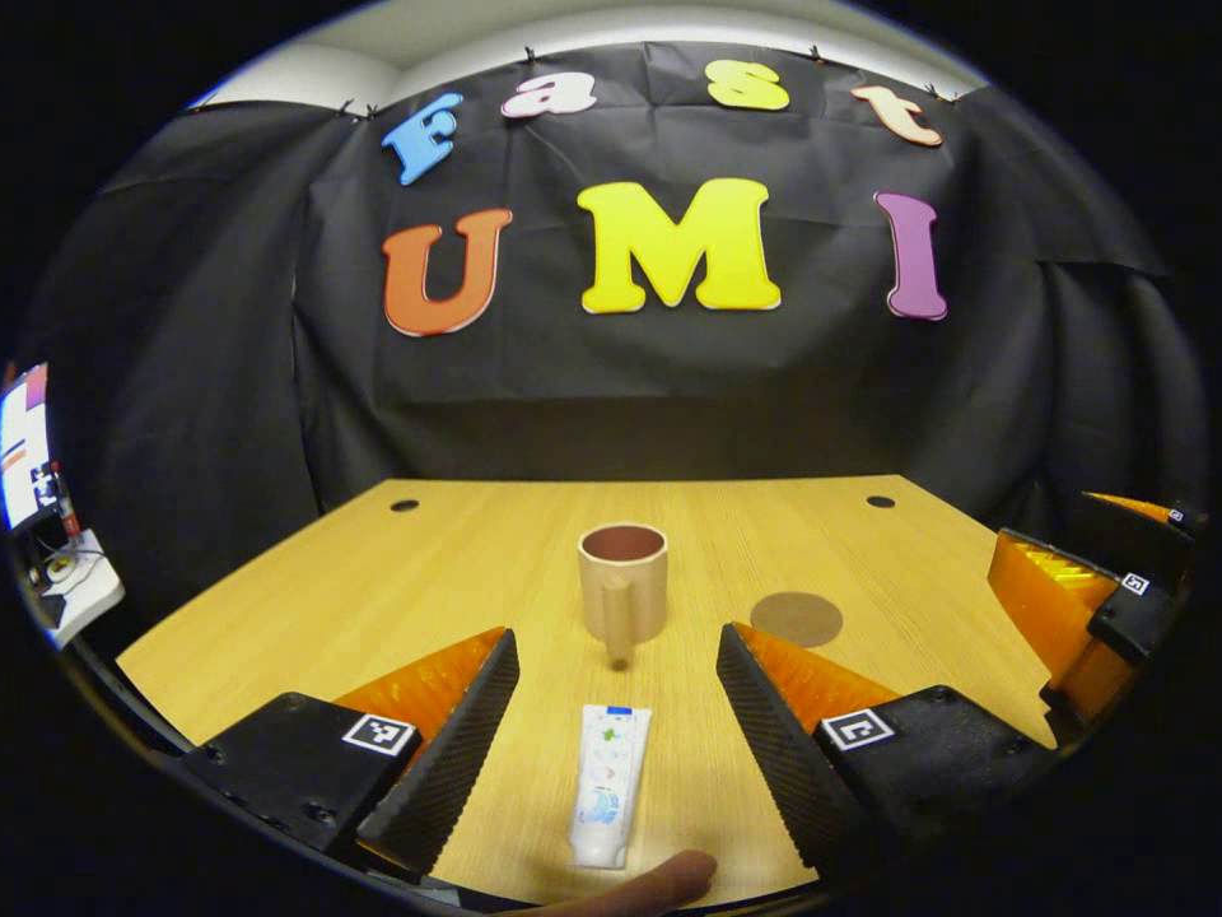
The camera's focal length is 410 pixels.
Tell me the x, y and z of the beige cup as seen from the camera, in centimetres, with x right, y down, z forward. -> [0.2, 7.6, 32.4]
